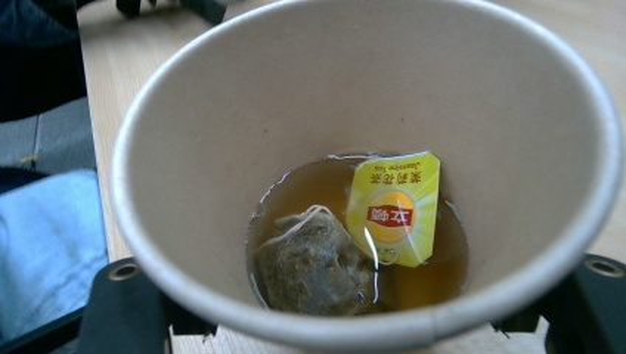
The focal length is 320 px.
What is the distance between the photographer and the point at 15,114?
1.230m

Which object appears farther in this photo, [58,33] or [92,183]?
[58,33]

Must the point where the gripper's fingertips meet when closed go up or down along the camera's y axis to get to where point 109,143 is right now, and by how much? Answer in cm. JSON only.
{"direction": "up", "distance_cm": 3.2}

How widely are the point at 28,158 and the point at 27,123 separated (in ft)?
0.995

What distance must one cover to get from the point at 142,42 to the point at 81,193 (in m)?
0.161

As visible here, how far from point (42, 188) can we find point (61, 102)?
1.310m

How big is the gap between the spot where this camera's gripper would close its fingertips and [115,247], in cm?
12.1

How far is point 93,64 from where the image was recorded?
0.304m

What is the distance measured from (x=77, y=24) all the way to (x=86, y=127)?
1.308m

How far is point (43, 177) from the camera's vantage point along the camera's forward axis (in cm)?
32.3

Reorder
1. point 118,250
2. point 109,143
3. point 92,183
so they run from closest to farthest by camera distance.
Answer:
point 118,250 < point 109,143 < point 92,183

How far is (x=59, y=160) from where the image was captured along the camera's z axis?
1.320 meters

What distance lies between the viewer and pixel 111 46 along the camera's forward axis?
0.323m

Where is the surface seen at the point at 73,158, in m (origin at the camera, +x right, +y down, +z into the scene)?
(-0.984, -0.080, 1.311)

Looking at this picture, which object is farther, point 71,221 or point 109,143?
point 71,221

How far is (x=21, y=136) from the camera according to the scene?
4.838ft

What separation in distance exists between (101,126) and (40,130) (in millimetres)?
1681

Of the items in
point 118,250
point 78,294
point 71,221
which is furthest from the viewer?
point 71,221

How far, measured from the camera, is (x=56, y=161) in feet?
4.311

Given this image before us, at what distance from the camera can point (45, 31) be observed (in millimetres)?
336

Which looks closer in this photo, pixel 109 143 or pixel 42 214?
pixel 109 143

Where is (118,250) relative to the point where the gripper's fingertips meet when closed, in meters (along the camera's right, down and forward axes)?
(-0.105, 0.028, 0.047)

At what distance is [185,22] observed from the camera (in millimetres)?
337

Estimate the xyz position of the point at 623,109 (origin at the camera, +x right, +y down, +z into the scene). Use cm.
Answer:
(16.5, -3.6, 16.8)

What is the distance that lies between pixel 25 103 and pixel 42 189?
4.345ft

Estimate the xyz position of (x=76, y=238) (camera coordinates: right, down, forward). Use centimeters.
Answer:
(-16.6, 4.2, 22.4)
